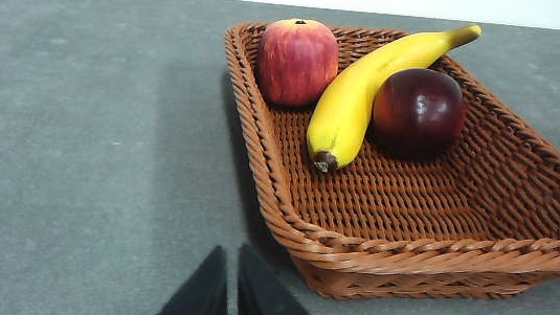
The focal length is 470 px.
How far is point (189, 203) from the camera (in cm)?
31.3
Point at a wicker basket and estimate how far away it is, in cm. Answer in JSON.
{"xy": [463, 223], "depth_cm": 31.1}
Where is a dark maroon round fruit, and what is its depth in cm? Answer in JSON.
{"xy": [419, 112], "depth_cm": 33.2}
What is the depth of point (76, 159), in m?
0.340
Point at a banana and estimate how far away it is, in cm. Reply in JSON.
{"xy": [342, 112], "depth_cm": 33.9}
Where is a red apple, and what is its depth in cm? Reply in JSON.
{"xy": [298, 54], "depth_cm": 37.6}
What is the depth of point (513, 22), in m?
0.737
